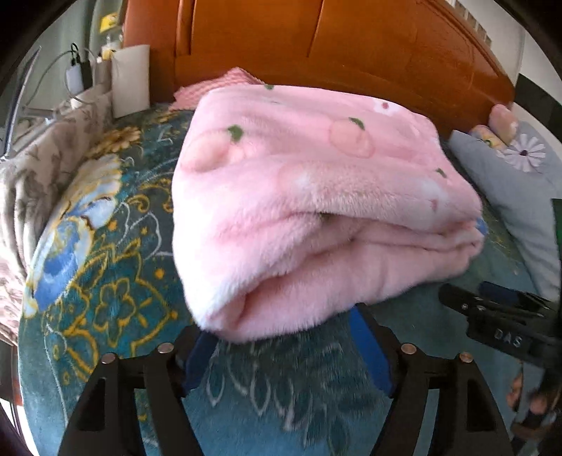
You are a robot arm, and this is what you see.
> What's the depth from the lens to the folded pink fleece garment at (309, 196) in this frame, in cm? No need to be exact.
It's roughly 7 cm from the lens.
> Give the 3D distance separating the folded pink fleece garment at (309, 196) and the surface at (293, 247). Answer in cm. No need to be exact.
They're about 2 cm apart.
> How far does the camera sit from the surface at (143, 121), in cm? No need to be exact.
Roughly 28 cm from the viewpoint.
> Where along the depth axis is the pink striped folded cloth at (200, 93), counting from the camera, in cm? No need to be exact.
Somewhere near 35 cm.
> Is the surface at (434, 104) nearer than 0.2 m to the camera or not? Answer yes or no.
No.
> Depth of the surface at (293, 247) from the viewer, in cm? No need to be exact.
Estimated at 8 cm.
